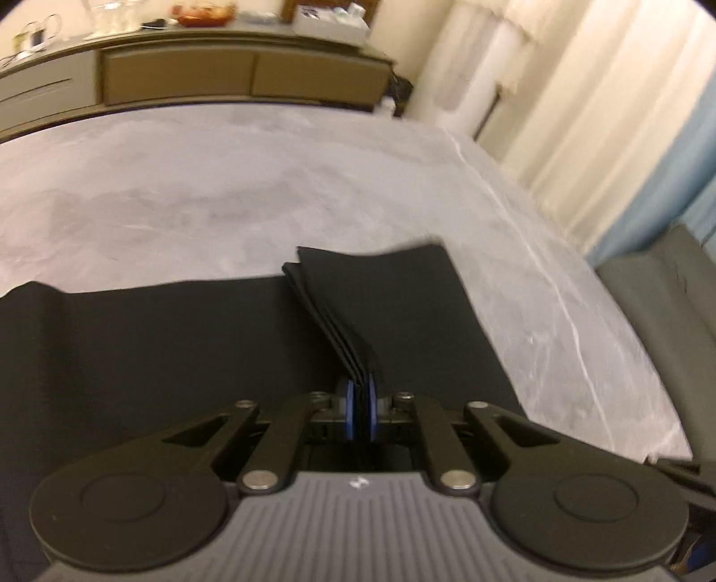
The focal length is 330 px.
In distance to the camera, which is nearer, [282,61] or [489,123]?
[282,61]

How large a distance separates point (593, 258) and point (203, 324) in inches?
68.61

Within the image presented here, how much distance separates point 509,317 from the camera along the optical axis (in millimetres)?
253

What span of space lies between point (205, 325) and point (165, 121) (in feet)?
0.908

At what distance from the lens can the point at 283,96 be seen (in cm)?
113.4

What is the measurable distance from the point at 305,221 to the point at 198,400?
152mm

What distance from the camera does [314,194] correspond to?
0.881 ft

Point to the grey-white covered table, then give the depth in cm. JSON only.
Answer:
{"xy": [224, 193], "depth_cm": 23.7}

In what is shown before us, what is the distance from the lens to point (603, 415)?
0.224 metres

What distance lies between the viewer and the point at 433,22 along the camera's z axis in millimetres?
1359

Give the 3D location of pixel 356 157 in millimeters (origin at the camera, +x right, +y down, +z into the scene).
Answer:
(-1, -161, 335)

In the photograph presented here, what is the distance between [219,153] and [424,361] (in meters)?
0.252

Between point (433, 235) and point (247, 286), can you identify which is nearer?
point (247, 286)

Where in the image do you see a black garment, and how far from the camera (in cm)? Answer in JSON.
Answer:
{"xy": [157, 340], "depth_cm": 15.3}

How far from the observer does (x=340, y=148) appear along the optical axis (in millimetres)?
338

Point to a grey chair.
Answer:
[671,323]

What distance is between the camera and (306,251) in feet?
0.722

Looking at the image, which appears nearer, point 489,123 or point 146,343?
point 146,343

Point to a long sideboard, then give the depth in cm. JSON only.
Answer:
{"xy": [202, 76], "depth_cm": 92.5}

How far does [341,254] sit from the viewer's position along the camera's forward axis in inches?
9.01

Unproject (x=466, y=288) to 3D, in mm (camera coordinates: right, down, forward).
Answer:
(86, -16, 256)
